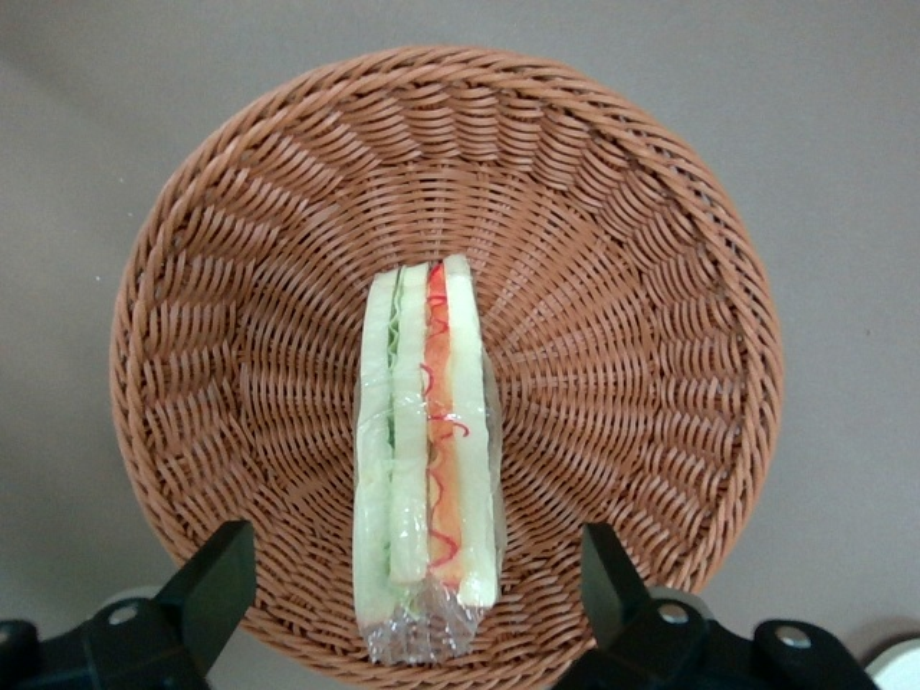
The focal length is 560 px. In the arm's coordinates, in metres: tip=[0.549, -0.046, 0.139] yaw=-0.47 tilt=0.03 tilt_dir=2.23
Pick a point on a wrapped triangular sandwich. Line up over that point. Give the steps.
Wrapped triangular sandwich: pixel (427, 447)
Going straight down, the gripper lands at: (430, 491)
Offset right in the image ≈ -0.002 m
Offset up in the image ≈ 0.011 m
Image right, in the arm's axes = (cos(yaw), sin(yaw)) = (cos(-0.47), sin(-0.47)) = (0.892, -0.453)
Image up, in the arm's axes = (-sin(yaw), cos(yaw)) = (0.453, 0.892)
Move = offset right × image right + offset up × image up = -0.002 × (0.892, -0.453) + 0.011 × (0.453, 0.892) = (0.003, 0.011) m
New position = tip + move = (0.549, -0.046) + (0.003, 0.011) = (0.552, -0.035) m
Distance to move = √(0.003² + 0.011²) = 0.011 m
Lined up already (within 0.02 m)? 0.011 < 0.02, so yes
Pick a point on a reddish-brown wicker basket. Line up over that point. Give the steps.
Reddish-brown wicker basket: pixel (618, 259)
Going straight down, the gripper lands at: (430, 491)
Offset right in the image ≈ 0.086 m
Offset up in the image ≈ 0.078 m
Image right, in the arm's axes = (cos(yaw), sin(yaw)) = (cos(-0.47), sin(-0.47)) = (0.892, -0.453)
Image up, in the arm's axes = (-sin(yaw), cos(yaw)) = (0.453, 0.892)
Move = offset right × image right + offset up × image up = 0.086 × (0.892, -0.453) + 0.078 × (0.453, 0.892) = (0.112, 0.031) m
New position = tip + move = (0.549, -0.046) + (0.112, 0.031) = (0.661, -0.015) m
Distance to move = √(0.112² + 0.031²) = 0.116 m
Lined up already (within 0.02 m)? 0.116 ≥ 0.02, so no
